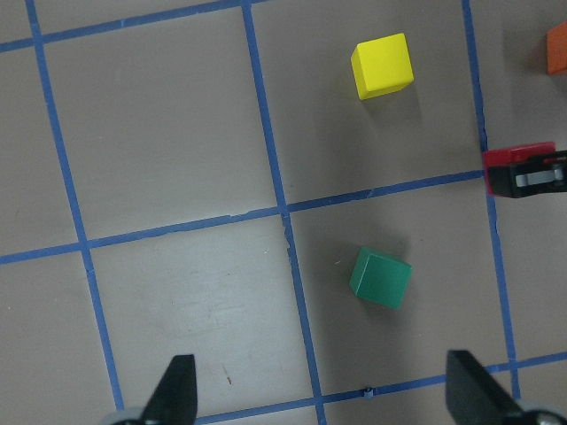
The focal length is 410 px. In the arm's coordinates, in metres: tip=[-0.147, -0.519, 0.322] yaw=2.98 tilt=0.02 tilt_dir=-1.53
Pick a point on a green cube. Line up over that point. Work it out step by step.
Green cube: at (381, 276)
Where the gripper would land: (297, 239)
Error right in the image: about 0.088 m
Error up in the image: about -0.033 m
Image right, in the arm's axes = (cos(yaw), sin(yaw)) = (cos(2.98), sin(2.98)) = (-0.987, 0.161)
Image up, in the arm's axes = (-sin(yaw), cos(yaw)) = (-0.161, -0.987)
Move = error right * image right + error up * image up = 0.088 * (-0.987, 0.161) + (-0.033) * (-0.161, -0.987) = (-0.082, 0.047) m
Goal = tip + move = (-0.147, -0.519) + (-0.082, 0.047) = (-0.229, -0.472) m
Distance to move = sqrt((-0.082)^2 + 0.047^2) = 0.095 m
Lined up already (within 0.02 m)? 0.095 >= 0.02, so no
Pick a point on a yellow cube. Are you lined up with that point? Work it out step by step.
Yellow cube: at (381, 61)
Where the gripper would land: (297, 239)
Error right in the image: about 0.086 m
Error up in the image: about 0.190 m
Image right, in the arm's axes = (cos(yaw), sin(yaw)) = (cos(2.98), sin(2.98)) = (-0.987, 0.161)
Image up, in the arm's axes = (-sin(yaw), cos(yaw)) = (-0.161, -0.987)
Move = error right * image right + error up * image up = 0.086 * (-0.987, 0.161) + 0.190 * (-0.161, -0.987) = (-0.115, -0.174) m
Goal = tip + move = (-0.147, -0.519) + (-0.115, -0.174) = (-0.262, -0.693) m
Distance to move = sqrt((-0.115)^2 + (-0.174)^2) = 0.209 m
Lined up (within 0.02 m)? 0.209 >= 0.02, so no
